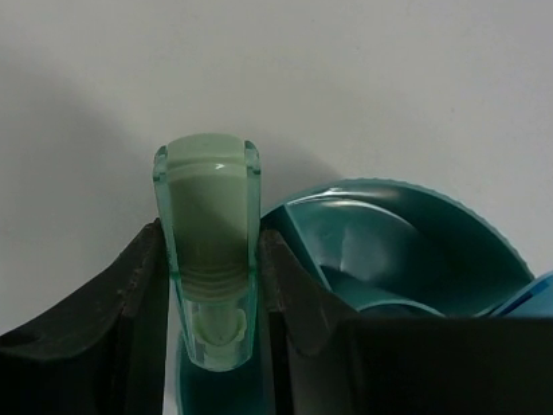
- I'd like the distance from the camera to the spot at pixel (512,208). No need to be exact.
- 31 centimetres
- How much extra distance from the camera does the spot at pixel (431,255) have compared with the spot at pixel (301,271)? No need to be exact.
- 16 centimetres
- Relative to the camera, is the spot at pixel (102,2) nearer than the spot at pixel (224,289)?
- no
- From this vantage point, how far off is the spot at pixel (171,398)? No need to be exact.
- 29 centimetres
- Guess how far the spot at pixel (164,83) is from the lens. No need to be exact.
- 29 centimetres
